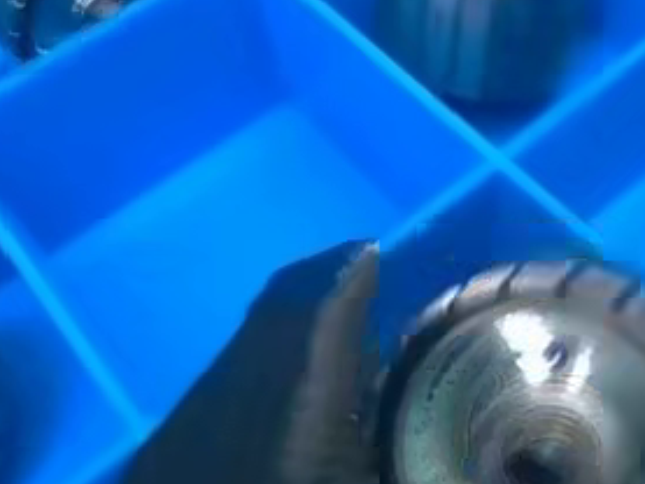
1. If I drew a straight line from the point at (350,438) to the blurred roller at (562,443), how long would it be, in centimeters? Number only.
2.3
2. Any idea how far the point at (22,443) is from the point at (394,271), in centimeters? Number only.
6.5
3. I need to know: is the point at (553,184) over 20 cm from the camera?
no
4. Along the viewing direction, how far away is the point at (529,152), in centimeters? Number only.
11.7
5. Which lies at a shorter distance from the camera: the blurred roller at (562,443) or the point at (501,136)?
blurred roller at (562,443)
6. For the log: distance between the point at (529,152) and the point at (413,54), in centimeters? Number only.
3.8
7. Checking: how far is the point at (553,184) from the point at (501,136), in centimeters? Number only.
2.8
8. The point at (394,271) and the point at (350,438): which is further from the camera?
point at (394,271)
